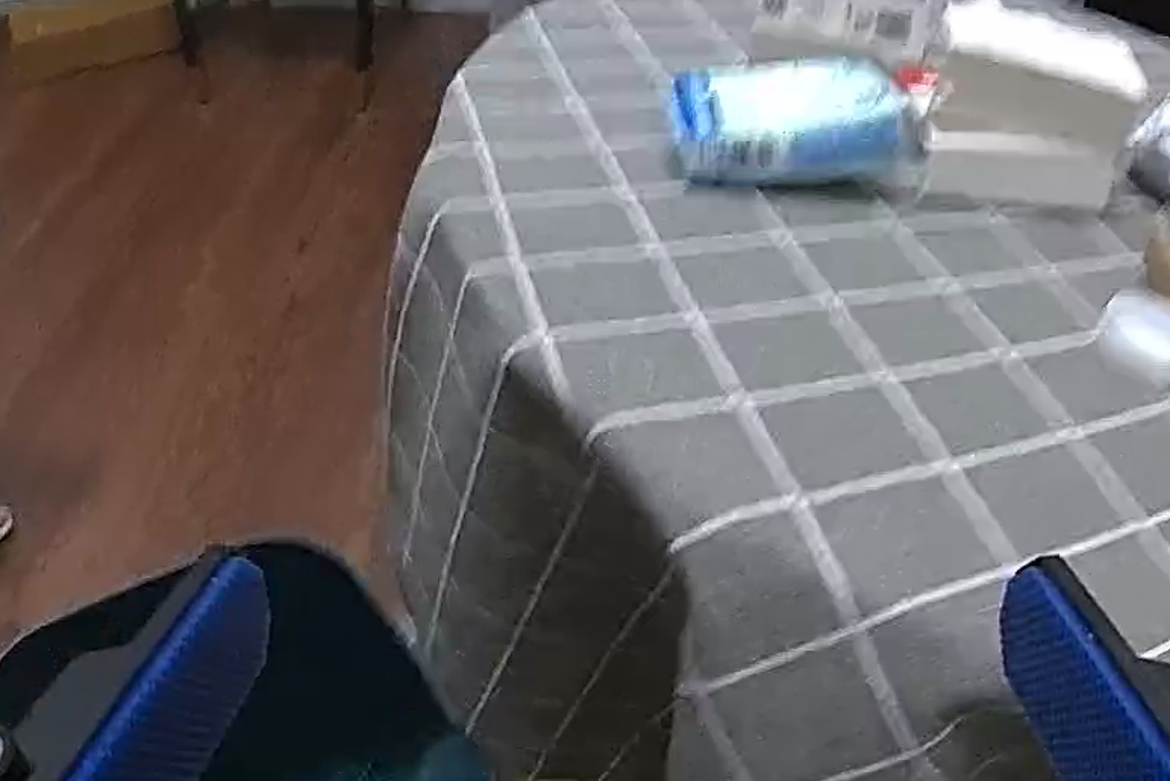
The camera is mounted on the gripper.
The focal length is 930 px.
the blue tissue pack depth (from camera) ... 0.289 m.
the blue tissue pack overall length ... 0.078 m.
